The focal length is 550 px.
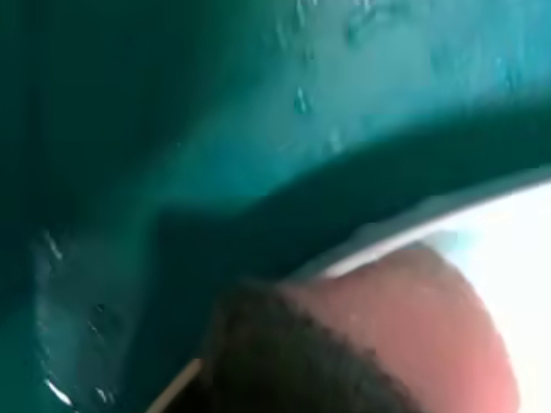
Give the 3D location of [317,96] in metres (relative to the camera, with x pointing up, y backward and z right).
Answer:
(0.016, -0.081, 0.006)

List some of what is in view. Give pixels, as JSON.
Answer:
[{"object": "sponge", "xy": [427, 356]}]

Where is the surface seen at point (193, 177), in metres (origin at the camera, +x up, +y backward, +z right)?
(0.004, -0.085, -0.013)

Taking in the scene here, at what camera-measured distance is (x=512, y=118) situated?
0.280 feet

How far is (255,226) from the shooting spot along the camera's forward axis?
88 millimetres

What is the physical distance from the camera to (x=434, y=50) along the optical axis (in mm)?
80

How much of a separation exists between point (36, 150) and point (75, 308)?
0.029 metres

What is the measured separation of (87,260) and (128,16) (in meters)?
0.040

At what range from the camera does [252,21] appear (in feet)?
0.249

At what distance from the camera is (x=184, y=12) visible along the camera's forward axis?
75 mm

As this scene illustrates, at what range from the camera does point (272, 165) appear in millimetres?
85

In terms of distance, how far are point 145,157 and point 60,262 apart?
0.025 metres

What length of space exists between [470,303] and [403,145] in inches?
1.16

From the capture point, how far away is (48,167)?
0.082 m

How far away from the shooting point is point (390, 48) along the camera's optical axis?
7.9 centimetres
